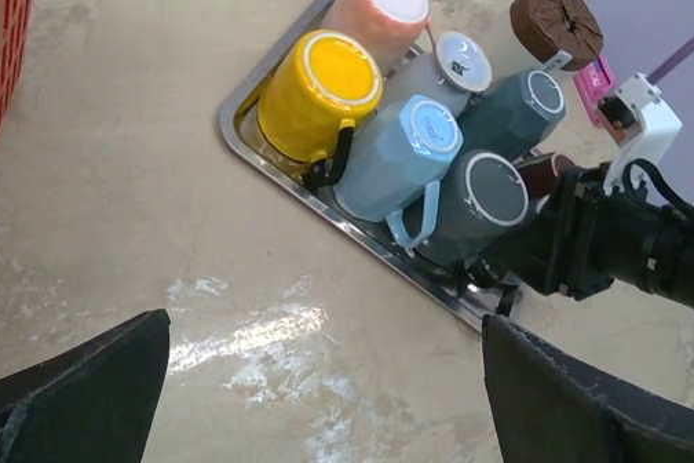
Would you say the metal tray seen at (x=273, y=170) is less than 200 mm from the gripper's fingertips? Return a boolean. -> false
